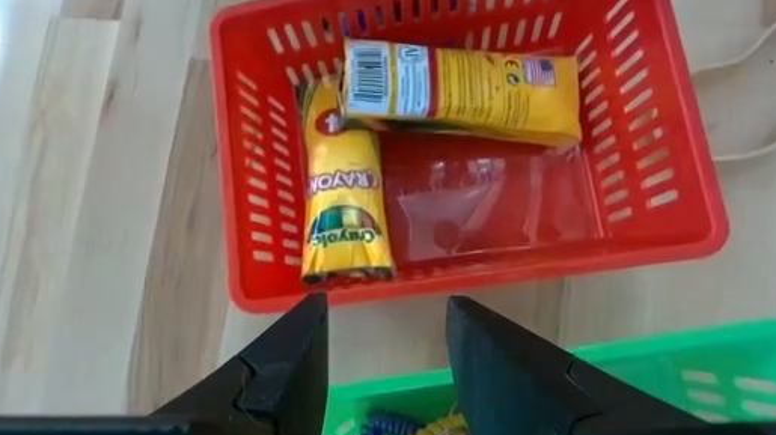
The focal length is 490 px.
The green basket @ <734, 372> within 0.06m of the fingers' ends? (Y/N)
N.
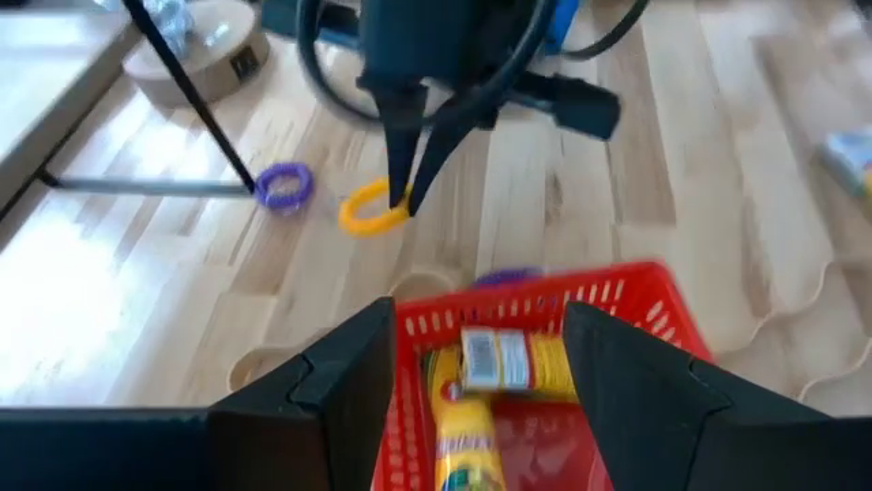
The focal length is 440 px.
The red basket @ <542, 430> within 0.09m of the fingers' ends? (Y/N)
N.
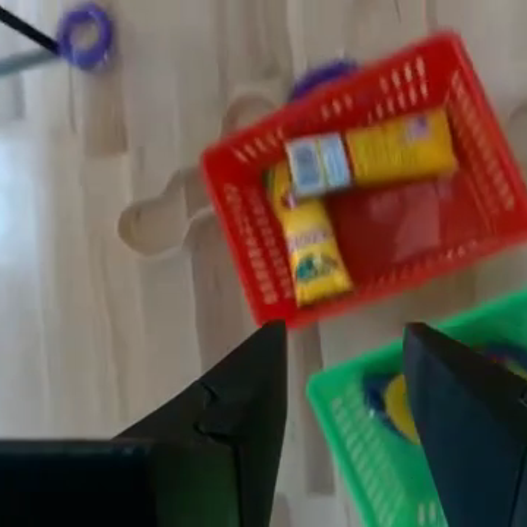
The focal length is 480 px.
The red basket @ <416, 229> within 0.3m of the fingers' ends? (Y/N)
Y.
